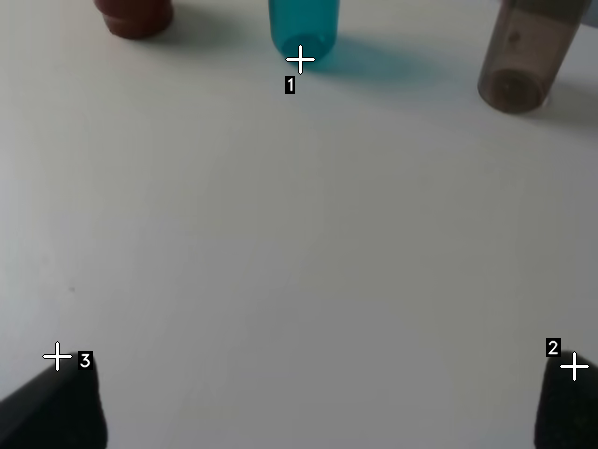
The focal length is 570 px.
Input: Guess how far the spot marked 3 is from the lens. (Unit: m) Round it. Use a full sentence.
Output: From the lens, the spot marked 3 is about 0.33 m away.
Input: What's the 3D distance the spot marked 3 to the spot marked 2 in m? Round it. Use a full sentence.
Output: The distance separating the spot marked 3 and the spot marked 2 is roughly 0.30 m.
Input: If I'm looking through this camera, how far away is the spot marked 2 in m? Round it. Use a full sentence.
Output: In this image, the depth of the spot marked 2 is roughly 0.11 m.
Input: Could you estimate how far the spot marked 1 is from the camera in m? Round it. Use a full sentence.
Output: From the lens, the spot marked 1 is about 0.46 m away.
